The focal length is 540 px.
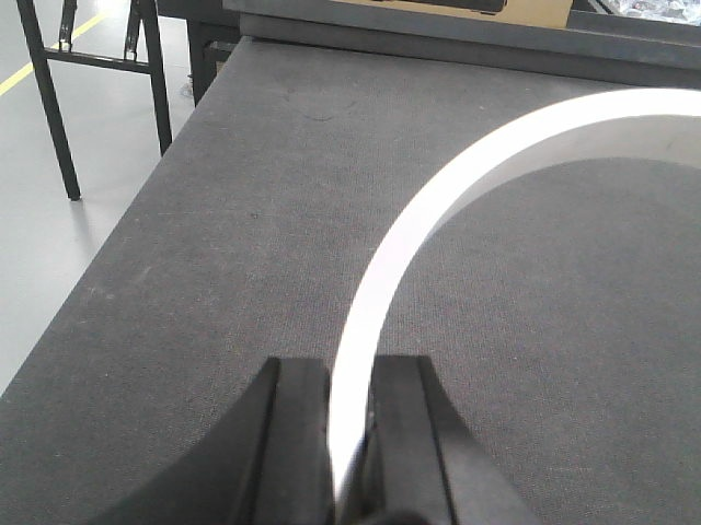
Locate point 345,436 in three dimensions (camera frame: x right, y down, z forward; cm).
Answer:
(0.1, 3.5, 9.4)

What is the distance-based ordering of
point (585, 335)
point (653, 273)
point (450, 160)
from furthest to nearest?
point (450, 160) → point (653, 273) → point (585, 335)

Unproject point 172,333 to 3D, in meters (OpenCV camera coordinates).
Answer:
(-0.134, 0.078, 0.440)

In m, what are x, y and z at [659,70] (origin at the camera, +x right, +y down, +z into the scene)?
(0.554, -0.286, 0.930)

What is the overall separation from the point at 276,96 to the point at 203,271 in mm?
401

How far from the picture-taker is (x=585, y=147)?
134 millimetres

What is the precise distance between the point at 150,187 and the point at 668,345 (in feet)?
1.742

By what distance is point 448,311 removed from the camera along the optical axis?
18.97 inches

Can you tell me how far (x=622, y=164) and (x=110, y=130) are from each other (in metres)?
1.992

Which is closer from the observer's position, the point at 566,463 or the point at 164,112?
the point at 566,463

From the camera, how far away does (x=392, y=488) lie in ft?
0.241

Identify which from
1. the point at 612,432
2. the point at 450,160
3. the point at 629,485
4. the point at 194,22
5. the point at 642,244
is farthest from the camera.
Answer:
the point at 194,22

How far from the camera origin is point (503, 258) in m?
0.549

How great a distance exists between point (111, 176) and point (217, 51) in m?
0.713

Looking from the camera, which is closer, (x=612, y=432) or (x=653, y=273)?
(x=612, y=432)

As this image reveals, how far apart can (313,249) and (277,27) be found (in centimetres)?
58.8

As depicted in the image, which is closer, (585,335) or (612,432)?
(612,432)

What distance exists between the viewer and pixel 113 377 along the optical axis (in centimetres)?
40.1

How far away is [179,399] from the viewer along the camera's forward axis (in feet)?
1.281

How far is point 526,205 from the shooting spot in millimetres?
631

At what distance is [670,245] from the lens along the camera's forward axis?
0.594 m

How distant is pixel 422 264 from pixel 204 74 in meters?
1.246

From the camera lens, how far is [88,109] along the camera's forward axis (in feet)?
7.610
